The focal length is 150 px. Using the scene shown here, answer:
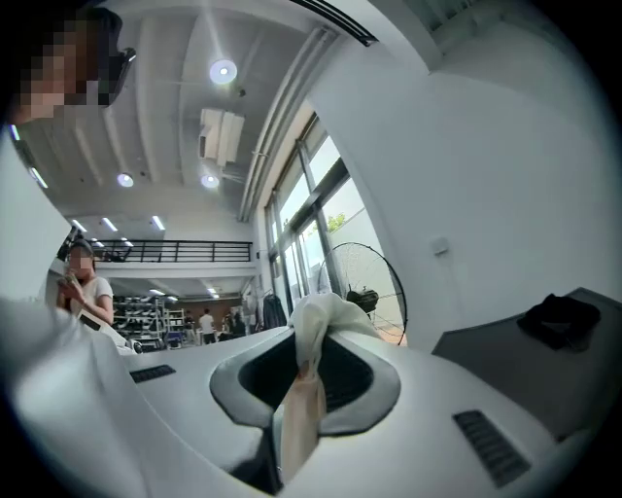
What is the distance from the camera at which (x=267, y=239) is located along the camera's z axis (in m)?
4.680

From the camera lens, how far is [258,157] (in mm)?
3452

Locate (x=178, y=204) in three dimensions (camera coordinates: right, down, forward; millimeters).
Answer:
(-4969, -1880, 4290)

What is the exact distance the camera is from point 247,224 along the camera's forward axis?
5.738 m

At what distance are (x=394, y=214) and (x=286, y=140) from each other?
340.6cm

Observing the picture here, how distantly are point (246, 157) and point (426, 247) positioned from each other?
517.9cm

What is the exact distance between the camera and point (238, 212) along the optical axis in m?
5.650

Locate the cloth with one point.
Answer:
(316, 335)

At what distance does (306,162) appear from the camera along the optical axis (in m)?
2.693

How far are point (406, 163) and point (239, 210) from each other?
243.14 inches

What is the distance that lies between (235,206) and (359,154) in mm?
5735

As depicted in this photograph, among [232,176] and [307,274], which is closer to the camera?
[307,274]

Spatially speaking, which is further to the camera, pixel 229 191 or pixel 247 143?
pixel 229 191

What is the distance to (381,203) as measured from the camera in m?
1.042

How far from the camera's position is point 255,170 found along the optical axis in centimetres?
387.0

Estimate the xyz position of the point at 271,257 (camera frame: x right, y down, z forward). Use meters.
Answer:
(-1.137, 0.085, 4.276)

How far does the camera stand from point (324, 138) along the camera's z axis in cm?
231.6

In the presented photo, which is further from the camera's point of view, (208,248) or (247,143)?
(208,248)
